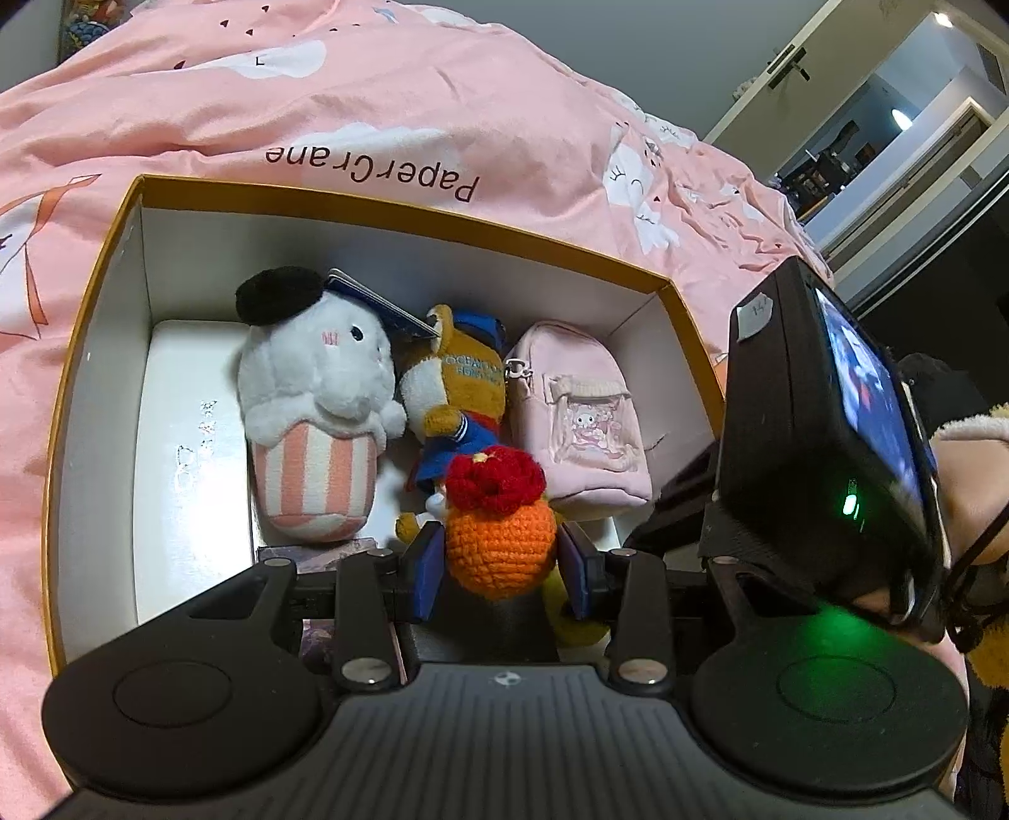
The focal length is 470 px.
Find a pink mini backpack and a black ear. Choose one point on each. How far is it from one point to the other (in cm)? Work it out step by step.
Pink mini backpack: pixel (572, 417), depth: about 25.3 cm
Black ear: pixel (275, 294), depth: about 16.5 cm
Gap in the image plane: about 13.7 cm
Depth gap = 25.3 - 16.5 = 8.8 cm
Total distance = sqrt(gap in the image plane^2 + depth gap^2) = sqrt(13.7^2 + 8.8^2) = 16.3 cm
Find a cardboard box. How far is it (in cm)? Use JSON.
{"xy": [152, 516], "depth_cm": 14.8}
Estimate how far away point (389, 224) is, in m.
0.19
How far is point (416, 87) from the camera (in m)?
0.33
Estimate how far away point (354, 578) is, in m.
0.09
